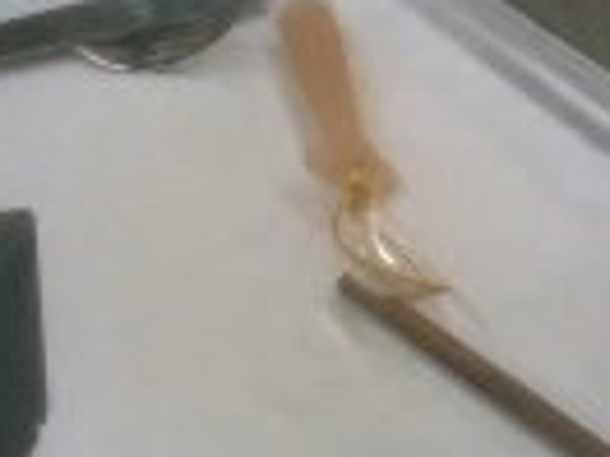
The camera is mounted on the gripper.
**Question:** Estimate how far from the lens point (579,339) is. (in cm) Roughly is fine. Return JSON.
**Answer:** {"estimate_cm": 24}

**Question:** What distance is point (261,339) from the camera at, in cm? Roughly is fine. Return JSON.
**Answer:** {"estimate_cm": 24}

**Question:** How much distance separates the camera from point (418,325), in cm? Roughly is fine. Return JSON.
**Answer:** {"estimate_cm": 24}

